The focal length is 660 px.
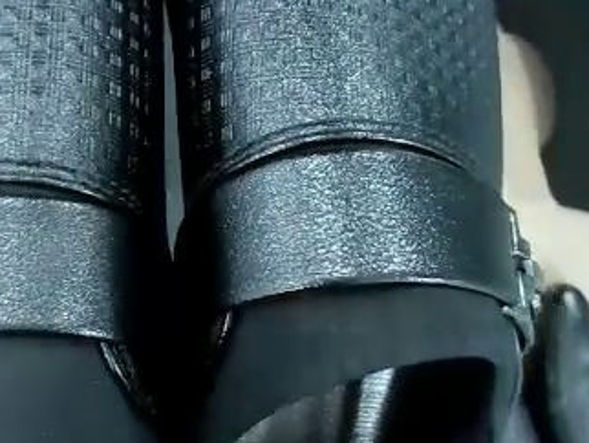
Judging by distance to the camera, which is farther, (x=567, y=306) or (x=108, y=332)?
(x=567, y=306)

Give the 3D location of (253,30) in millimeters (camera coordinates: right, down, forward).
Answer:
(-7, -33, 111)

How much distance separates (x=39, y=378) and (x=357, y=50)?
0.073 meters

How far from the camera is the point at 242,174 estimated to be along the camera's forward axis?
0.108m

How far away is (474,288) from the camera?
0.104m

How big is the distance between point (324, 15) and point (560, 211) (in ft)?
1.219

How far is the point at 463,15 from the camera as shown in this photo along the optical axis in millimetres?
122

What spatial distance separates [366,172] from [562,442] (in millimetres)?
326

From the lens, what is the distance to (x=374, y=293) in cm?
9.9

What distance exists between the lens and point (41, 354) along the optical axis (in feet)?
0.297

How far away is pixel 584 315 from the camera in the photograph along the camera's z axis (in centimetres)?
38.6

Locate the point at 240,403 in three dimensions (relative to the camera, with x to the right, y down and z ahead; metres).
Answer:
(-0.008, 0.028, 0.098)

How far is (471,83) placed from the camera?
0.121m

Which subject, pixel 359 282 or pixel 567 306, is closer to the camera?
pixel 359 282

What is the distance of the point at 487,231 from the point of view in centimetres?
11.0

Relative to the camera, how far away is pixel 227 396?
0.099m

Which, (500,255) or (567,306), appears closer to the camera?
(500,255)

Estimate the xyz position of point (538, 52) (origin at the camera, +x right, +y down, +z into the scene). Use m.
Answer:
(0.163, -0.109, 0.409)

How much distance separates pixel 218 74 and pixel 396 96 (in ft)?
0.102

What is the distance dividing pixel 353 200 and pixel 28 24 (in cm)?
6.0

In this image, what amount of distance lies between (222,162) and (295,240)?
0.020 meters
